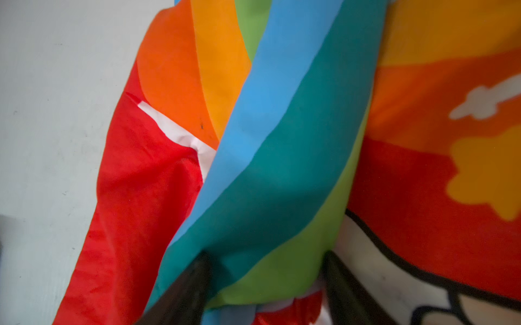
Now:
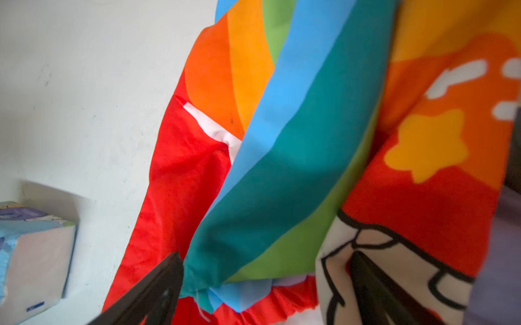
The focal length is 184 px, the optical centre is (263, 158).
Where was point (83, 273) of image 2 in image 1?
[11, 310]
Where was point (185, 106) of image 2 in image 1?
[140, 106]
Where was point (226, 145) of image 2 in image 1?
[195, 151]
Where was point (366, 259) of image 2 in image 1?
moved
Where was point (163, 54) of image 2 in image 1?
[109, 36]
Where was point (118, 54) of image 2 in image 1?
[46, 33]
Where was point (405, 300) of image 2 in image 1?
on the gripper
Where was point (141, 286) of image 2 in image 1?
on the gripper
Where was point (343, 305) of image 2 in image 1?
moved
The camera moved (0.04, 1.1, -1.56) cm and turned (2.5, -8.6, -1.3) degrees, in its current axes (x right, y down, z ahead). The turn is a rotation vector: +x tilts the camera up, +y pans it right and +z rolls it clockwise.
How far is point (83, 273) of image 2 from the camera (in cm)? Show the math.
Same point in image 1: (11, 310)
Lens distortion: small, but non-square pixels can throw off triangulation
Depth ≈ 23.0 cm
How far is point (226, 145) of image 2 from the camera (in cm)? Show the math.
Same point in image 1: (195, 151)
Lens distortion: small
Without the rotation = (195, 151) rotated by (-2.5, 8.6, 1.3) degrees = (225, 158)
Shift in y = 158 − 145 = 13 px
Pixels from centre = 158 − 158 = 0 px
Depth = (focal length × move down − pixels from centre × move ahead) ÷ shift = (184 × 1.1 − 0 × (-1.56)) ÷ 13 = (202.4 − 0) ÷ 13 = 202.4 ÷ 13 = 15.6 cm
